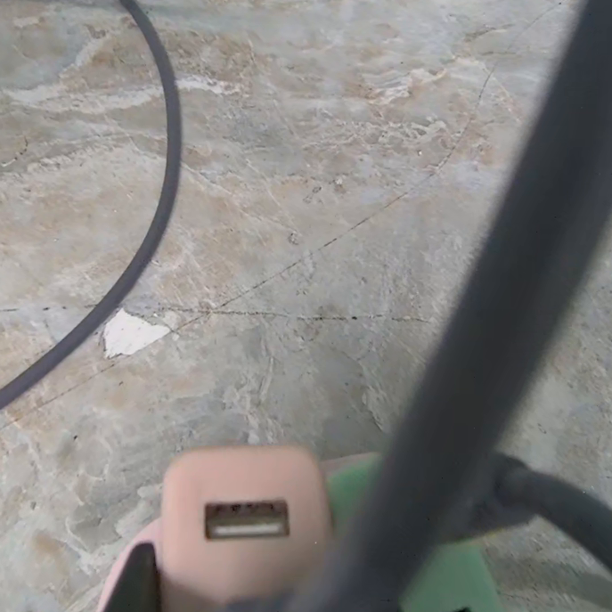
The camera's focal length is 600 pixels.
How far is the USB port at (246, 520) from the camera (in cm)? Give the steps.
Real span ≈ 1.2 cm
Endpoints: (205, 522), (288, 518)
Span in pixels = √((288 − 205)² + (522 − 518)²) = 83 px
Distance from the camera = focal length × real span ÷ span in pixels = 600 × 1.2 ÷ 83 = 8.7 cm
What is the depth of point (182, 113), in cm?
25.8
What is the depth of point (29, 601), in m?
0.165
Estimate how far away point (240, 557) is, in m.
0.084
